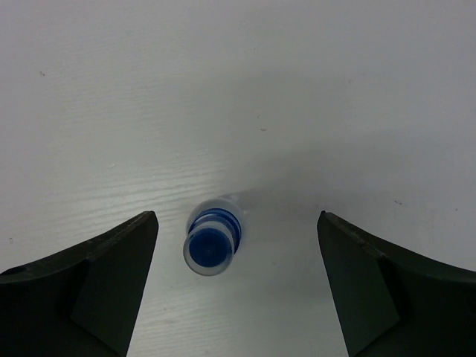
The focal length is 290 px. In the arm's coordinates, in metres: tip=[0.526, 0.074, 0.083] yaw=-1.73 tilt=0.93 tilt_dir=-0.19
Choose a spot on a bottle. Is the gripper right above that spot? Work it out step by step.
Bottle: pixel (216, 227)
Spot straight below the gripper: (235, 218)
Gap right in the image ≈ -0.008 m
Gap up in the image ≈ 0.000 m
Image right, in the arm's axes = (cos(yaw), sin(yaw)) = (cos(-1.73), sin(-1.73)) = (-0.159, -0.987)
Image up, in the arm's axes = (-sin(yaw), cos(yaw)) = (0.987, -0.159)
Move = gap right * image right + gap up * image up = -0.008 * (-0.159, -0.987) + 0.000 * (0.987, -0.159) = (0.001, 0.008) m
Target = tip + move = (0.526, 0.074) + (0.001, 0.008) = (0.527, 0.082) m
Length of the move = sqrt(0.001^2 + 0.008^2) = 0.008 m
Lined up (within 0.02 m)? 0.008 < 0.02, so yes
